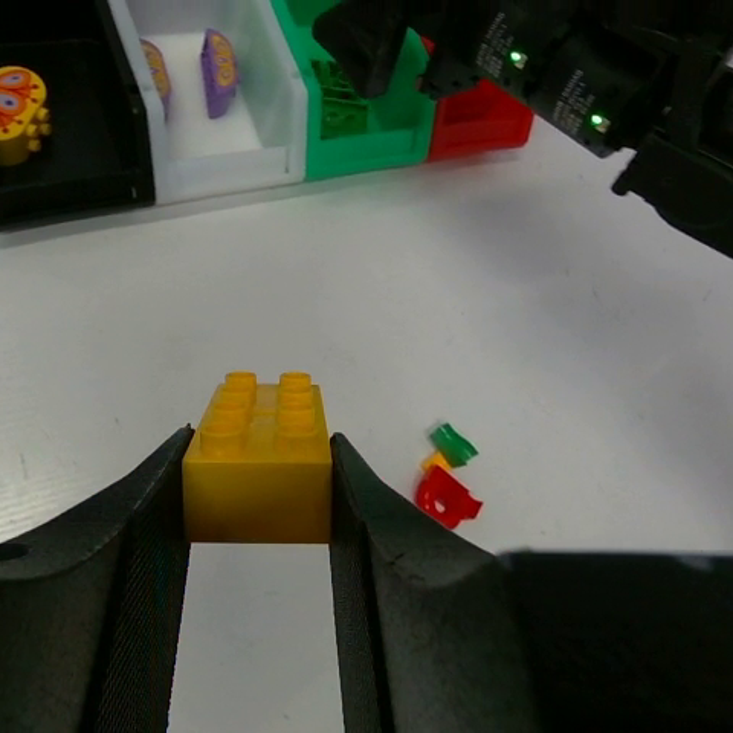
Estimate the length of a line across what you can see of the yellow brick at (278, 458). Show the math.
Actual size ~ 3.0 cm
Edge pixels: (184, 458), (330, 458)
Apparent size = 330 - 184 = 146 px
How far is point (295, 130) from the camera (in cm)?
45.1
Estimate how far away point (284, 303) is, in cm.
47.1
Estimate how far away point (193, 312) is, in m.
0.447
